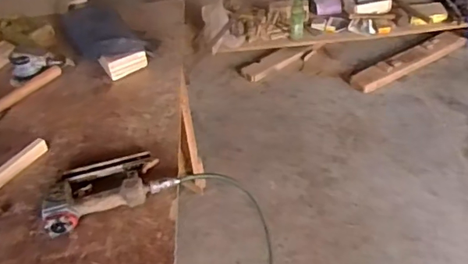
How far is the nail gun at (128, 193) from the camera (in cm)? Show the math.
Edges: (45, 231), (179, 179)
True size ≈ 29.7 cm
Size in the image = √((179 - 45)² + (231 - 179)²) = 144 px
Focal length ≈ 500 px
Depth = focal length · true size / size in the image = 500 · 29.7 / 144 = 103.1 cm
